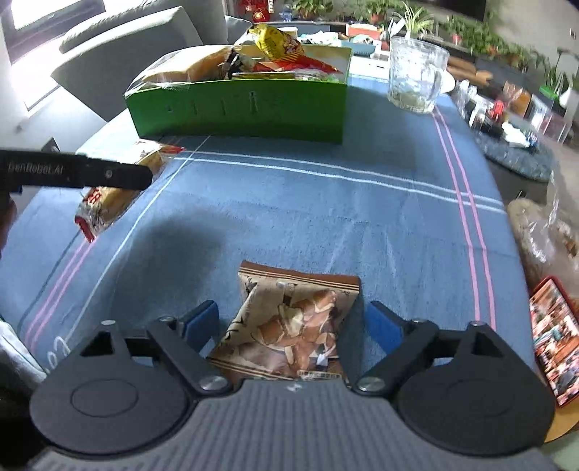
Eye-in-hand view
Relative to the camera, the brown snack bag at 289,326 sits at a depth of 11.7 cm.
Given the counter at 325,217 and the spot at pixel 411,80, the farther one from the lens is the spot at pixel 411,80.
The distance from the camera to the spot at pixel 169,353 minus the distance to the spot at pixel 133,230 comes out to -12.7 cm.
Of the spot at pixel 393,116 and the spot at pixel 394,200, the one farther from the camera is the spot at pixel 393,116.
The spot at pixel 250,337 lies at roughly 11.2 cm from the camera.
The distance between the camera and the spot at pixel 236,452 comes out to 3.4 cm.
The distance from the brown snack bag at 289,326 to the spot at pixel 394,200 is 13.8 cm.
